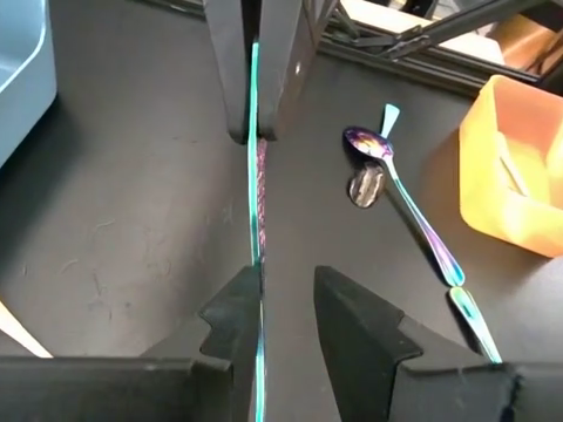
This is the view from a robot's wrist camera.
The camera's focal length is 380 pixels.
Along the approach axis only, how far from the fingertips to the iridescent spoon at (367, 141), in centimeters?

31.2 centimeters

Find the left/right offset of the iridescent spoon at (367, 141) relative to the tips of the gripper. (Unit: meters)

right: 0.115 meters

